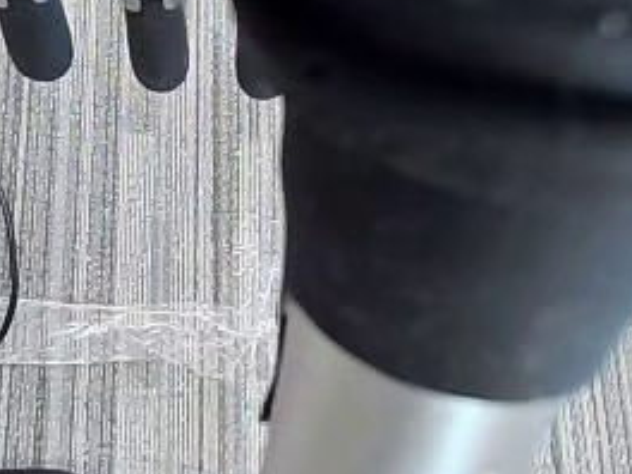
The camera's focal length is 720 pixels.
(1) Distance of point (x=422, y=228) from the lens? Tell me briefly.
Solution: The scene depth at point (x=422, y=228) is 2.1 inches.
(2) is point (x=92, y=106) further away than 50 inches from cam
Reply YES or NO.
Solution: NO
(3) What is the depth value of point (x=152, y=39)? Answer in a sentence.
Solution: From where the picture was taken, point (x=152, y=39) is about 7.4 inches away.
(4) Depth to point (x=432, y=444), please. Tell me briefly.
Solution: In camera coordinates, point (x=432, y=444) has a depth of 2.6 inches.
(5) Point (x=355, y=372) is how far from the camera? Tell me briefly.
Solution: The distance from the camera to point (x=355, y=372) is 2.5 inches.
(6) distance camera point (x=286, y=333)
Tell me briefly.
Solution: In camera coordinates, point (x=286, y=333) has a depth of 2.7 inches.
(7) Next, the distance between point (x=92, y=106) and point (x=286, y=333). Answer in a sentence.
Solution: Measured in 3D, the distance from point (x=92, y=106) to point (x=286, y=333) is 24.0 inches.
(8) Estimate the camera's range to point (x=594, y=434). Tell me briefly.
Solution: Point (x=594, y=434) lies at roughly 29.1 inches from the camera.
